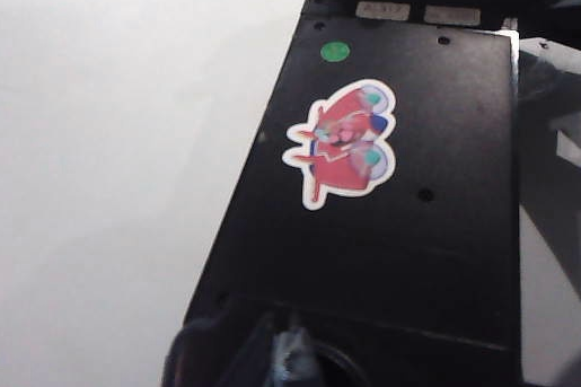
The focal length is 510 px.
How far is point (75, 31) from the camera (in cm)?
21.7
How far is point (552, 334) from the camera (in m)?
0.158
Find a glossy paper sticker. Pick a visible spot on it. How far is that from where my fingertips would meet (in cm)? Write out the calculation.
Where the fingertips would meet: pixel (279, 335), depth ≈ 9.5 cm
Glossy paper sticker: pixel (345, 157), depth ≈ 15.4 cm
Ahead = object depth - fingertip depth = 15.4 - 9.5 = 5.9 cm
Right of the fingertips ≈ 1.4 cm
Down from the fingertips ≈ -3.0 cm
Total distance = √(ahead² + right² + down²) = √(5.9² + 1.4² + (-3.0)²) = 6.8 cm
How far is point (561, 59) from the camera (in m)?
0.234
